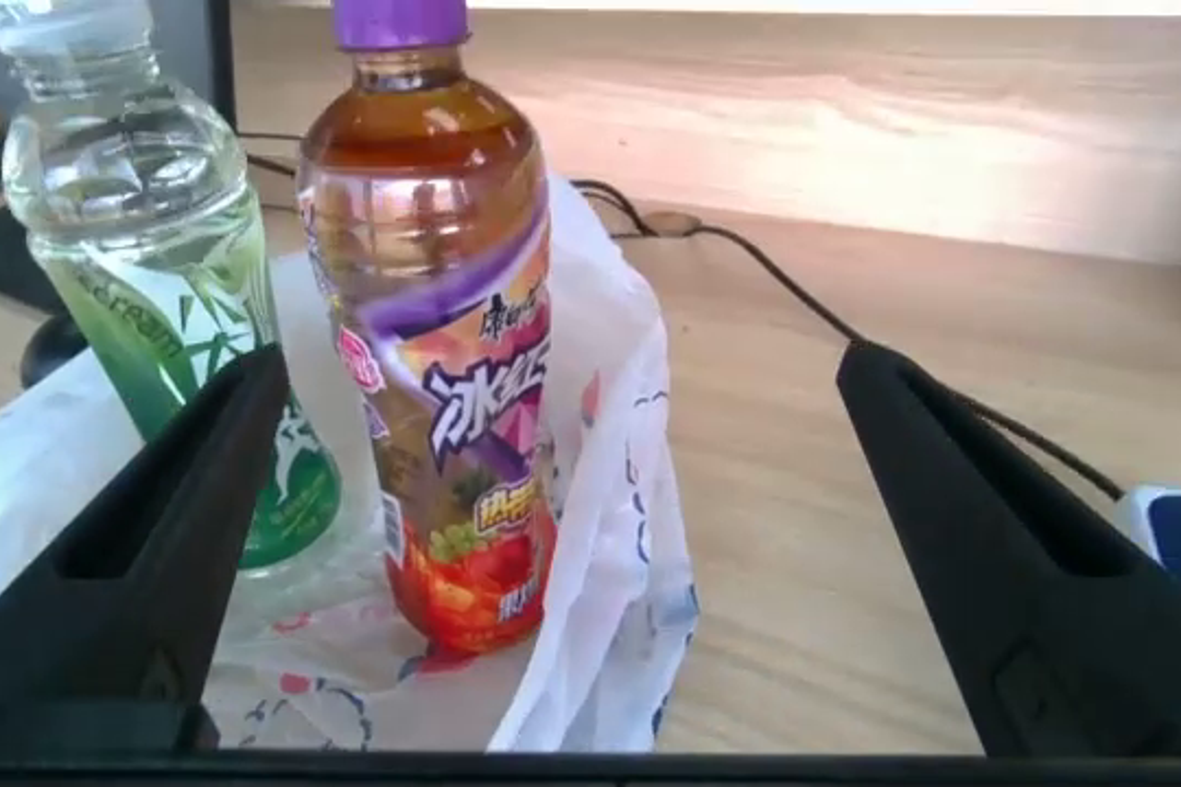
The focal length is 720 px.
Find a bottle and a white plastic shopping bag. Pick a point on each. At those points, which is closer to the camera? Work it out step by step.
Bottle: at (423, 178), depth ≈ 14.6 cm
White plastic shopping bag: at (331, 678), depth ≈ 25.0 cm
Comparison: 14.6 < 25.0
Closer to the camera: bottle
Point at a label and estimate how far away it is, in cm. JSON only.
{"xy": [447, 339], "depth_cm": 16.7}
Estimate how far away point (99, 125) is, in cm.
17.9
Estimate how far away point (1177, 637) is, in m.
0.067
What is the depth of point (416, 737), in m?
0.234
